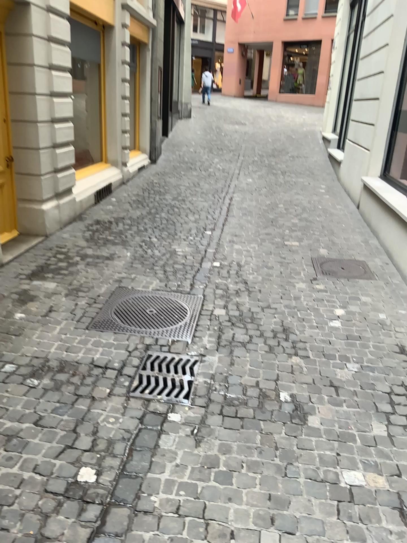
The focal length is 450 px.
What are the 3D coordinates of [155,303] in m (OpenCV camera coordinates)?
(-0.42, 0.33, 3.94)

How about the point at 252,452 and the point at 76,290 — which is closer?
the point at 252,452

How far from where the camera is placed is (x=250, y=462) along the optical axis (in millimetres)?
2236

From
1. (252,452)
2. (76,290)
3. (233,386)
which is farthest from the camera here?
(76,290)

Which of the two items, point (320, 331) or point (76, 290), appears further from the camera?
point (76, 290)

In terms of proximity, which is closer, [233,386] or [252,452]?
[252,452]

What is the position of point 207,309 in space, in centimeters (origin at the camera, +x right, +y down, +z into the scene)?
(4, 38, 388)

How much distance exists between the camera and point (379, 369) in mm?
3092

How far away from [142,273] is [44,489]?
2647 millimetres

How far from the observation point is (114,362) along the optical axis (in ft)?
10.1

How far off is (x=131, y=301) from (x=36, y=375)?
49.1 inches

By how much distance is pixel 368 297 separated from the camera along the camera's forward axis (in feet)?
13.9

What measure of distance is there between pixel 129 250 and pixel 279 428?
9.57 feet

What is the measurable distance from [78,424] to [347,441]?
1.45 m

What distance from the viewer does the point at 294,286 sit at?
4367 millimetres

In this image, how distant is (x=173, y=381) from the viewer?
9.48 feet

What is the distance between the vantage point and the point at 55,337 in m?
3.31

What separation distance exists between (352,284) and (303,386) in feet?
6.32

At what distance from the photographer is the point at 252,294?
4168 millimetres

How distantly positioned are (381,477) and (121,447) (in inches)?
50.6

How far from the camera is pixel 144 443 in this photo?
2.34m

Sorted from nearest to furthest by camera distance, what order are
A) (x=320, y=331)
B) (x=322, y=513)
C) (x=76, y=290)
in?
(x=322, y=513) → (x=320, y=331) → (x=76, y=290)

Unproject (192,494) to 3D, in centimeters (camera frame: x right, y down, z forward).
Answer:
(-4, 102, 202)
